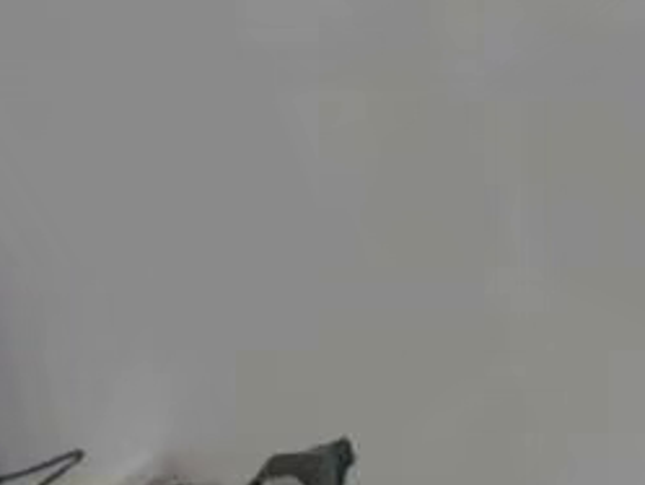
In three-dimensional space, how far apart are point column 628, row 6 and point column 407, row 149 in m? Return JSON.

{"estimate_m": 0.197}

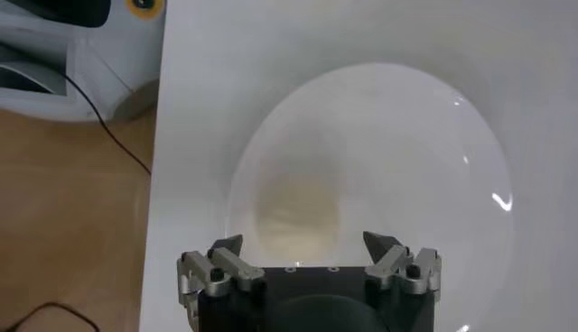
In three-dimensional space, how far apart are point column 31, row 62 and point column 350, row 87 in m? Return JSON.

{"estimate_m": 0.805}

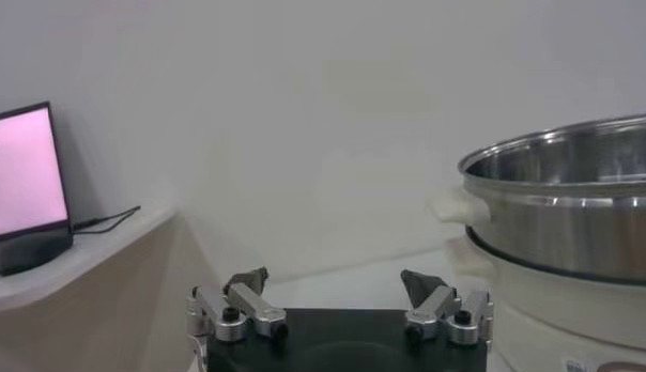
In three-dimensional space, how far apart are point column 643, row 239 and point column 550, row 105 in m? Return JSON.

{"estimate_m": 0.457}

